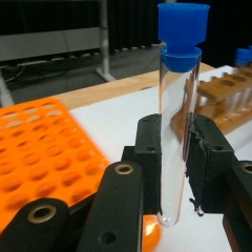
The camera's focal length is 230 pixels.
camera to the orange rack at x=8, y=162 distance pls
A rough figure will do. Answer: Around 23 centimetres
Which sits closer to the camera, point x=169, y=56 or point x=184, y=219, in this frame? Answer: Point x=169, y=56
Identify the one closer to the camera: point x=8, y=203 or point x=5, y=89. Answer: Point x=8, y=203
How big is the depth gap between point x=35, y=55 and point x=192, y=52? A rough figure will do. Answer: Around 157 centimetres
